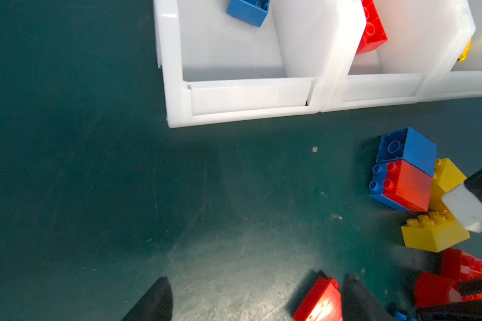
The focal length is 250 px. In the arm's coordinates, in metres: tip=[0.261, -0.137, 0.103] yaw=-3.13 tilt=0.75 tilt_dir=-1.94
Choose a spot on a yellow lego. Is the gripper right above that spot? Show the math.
Yellow lego: at (432, 233)
Going straight down, the gripper lands at: (211, 237)
Gap right in the picture ≈ 0.190 m
Gap up in the picture ≈ -0.003 m
Picture right, in the arm's axes = (cos(yaw), sin(yaw)) = (cos(-3.13), sin(-3.13)) = (-1.000, -0.012)
Picture up, in the arm's axes = (-sin(yaw), cos(yaw)) = (0.012, -1.000)
Move = gap right × picture right + gap up × picture up = 0.190 × (-1.000, -0.012) + (-0.003) × (0.012, -1.000) = (-0.190, 0.001) m
Goal = tip + move = (0.261, -0.137) + (-0.190, 0.001) = (0.071, -0.136) m
Length of the move = √((-0.190)² + 0.001²) = 0.190 m
Lined up (within 0.02 m)? 0.190 ≥ 0.02, so no
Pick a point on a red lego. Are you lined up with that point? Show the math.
Red lego: at (317, 315)
Going straight down, the gripper lands at: (211, 237)
Gap right in the picture ≈ 0.079 m
Gap up in the picture ≈ -0.055 m
Picture right, in the arm's axes = (cos(yaw), sin(yaw)) = (cos(-3.13), sin(-3.13)) = (-1.000, -0.012)
Picture up, in the arm's axes = (-sin(yaw), cos(yaw)) = (0.012, -1.000)
Move = gap right × picture right + gap up × picture up = 0.079 × (-1.000, -0.012) + (-0.055) × (0.012, -1.000) = (-0.080, 0.054) m
Goal = tip + move = (0.261, -0.137) + (-0.080, 0.054) = (0.181, -0.083) m
Length of the move = √((-0.080)² + 0.054²) = 0.097 m
Lined up (within 0.02 m)? 0.097 ≥ 0.02, so no
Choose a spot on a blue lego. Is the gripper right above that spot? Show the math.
Blue lego: at (249, 4)
Going straight down, the gripper lands at: (211, 237)
Gap right in the picture ≈ 0.021 m
Gap up in the picture ≈ 0.172 m
Picture right, in the arm's axes = (cos(yaw), sin(yaw)) = (cos(-3.13), sin(-3.13)) = (-1.000, -0.012)
Picture up, in the arm's axes = (-sin(yaw), cos(yaw)) = (0.012, -1.000)
Move = gap right × picture right + gap up × picture up = 0.021 × (-1.000, -0.012) + 0.172 × (0.012, -1.000) = (-0.019, -0.172) m
Goal = tip + move = (0.261, -0.137) + (-0.019, -0.172) = (0.242, -0.309) m
Length of the move = √((-0.019)² + (-0.172)²) = 0.173 m
Lined up (within 0.02 m)? 0.173 ≥ 0.02, so no
